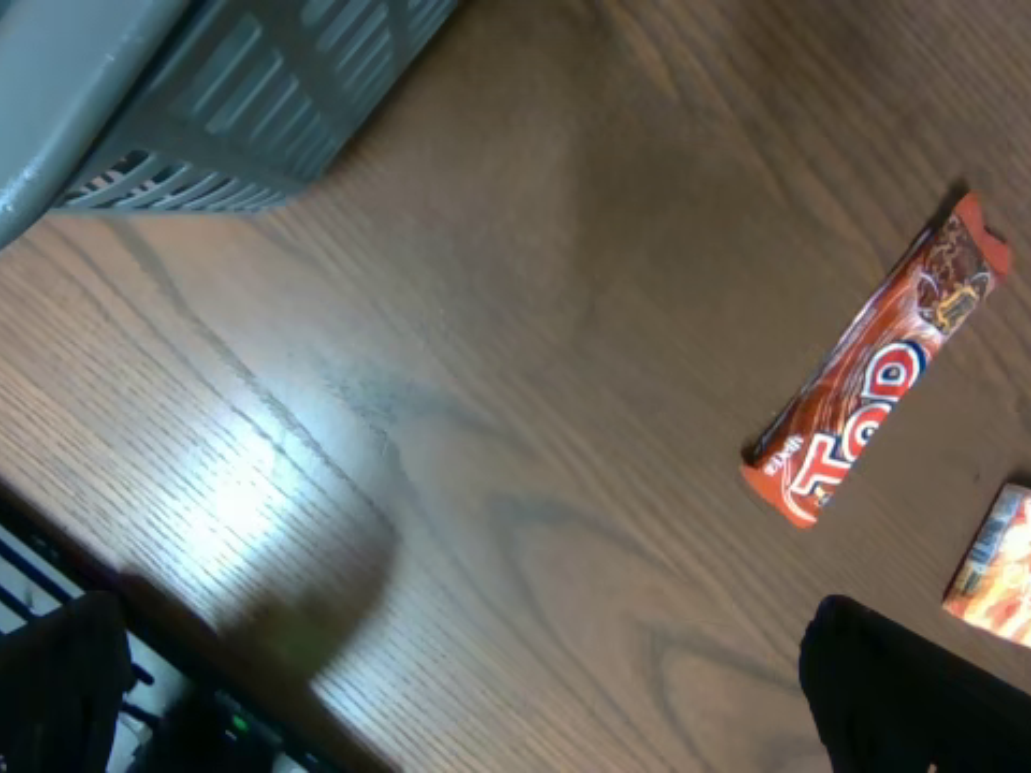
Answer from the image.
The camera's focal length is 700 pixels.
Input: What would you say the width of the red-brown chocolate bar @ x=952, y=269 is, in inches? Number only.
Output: 1.6
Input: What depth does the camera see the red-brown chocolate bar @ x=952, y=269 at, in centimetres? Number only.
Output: 35.0
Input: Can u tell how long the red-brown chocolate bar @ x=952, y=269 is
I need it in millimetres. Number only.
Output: 176
